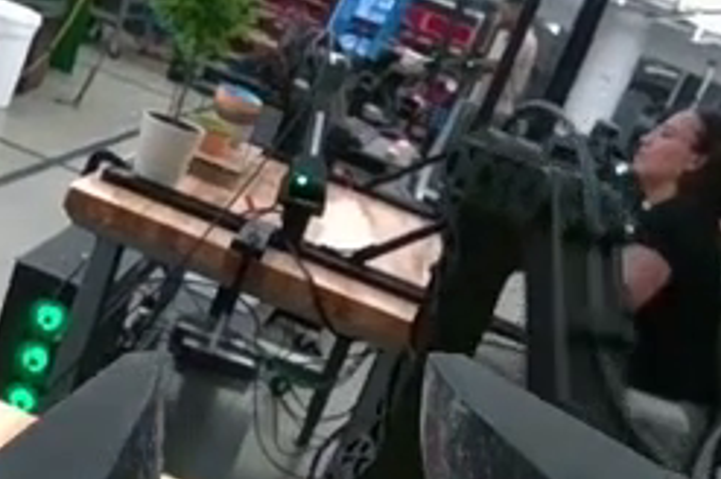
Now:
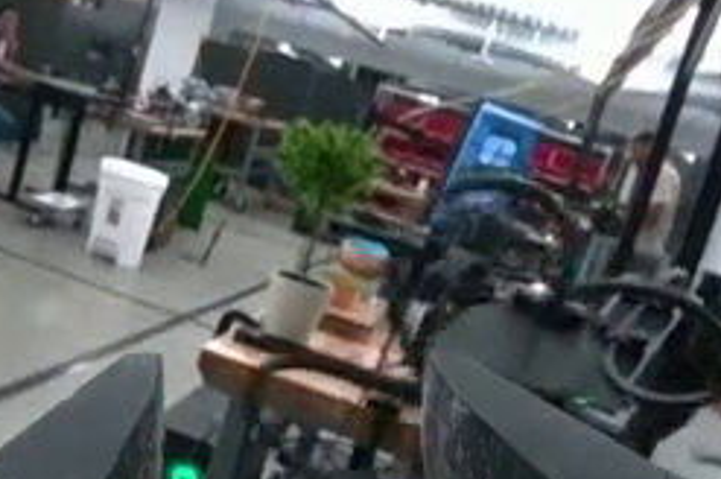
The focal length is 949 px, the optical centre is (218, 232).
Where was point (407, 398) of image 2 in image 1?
[271, 244]
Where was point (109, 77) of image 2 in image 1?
out of view
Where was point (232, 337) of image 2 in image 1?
[99, 176]
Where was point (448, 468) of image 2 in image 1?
on the gripper
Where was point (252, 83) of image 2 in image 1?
out of view
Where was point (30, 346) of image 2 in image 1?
out of view
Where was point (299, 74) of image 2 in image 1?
out of view
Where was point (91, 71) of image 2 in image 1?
out of view
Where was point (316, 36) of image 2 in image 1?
out of view
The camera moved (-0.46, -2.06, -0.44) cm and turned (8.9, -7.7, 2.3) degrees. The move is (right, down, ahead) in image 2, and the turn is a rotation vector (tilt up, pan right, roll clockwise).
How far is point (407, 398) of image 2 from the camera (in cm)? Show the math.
Same point in image 1: (271, 244)
Lens distortion: small
Corrected for the turn = (271, 244) rotated by (-8.9, 7.7, -2.3) degrees = (406, 390)
Disparity in y = 390 - 398 = -8 px, too small to triangulate
Depth by eye ≈ 182.0 cm
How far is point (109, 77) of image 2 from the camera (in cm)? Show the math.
Same point in image 1: out of view, so can't triangulate
Depth by eye ≈ 583.7 cm
